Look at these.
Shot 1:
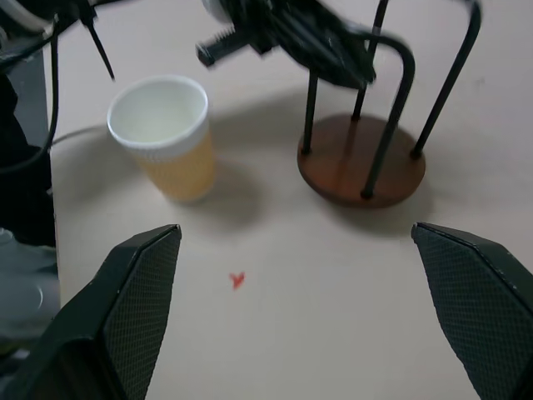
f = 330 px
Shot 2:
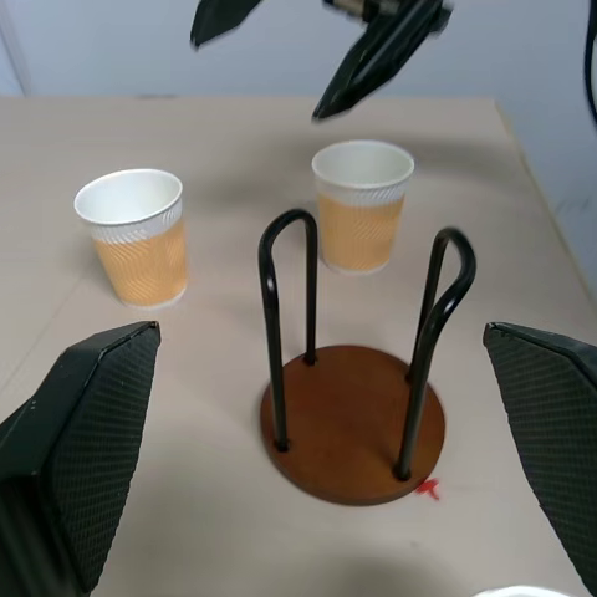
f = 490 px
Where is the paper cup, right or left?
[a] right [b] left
b

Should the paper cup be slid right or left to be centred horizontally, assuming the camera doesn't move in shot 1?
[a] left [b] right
b

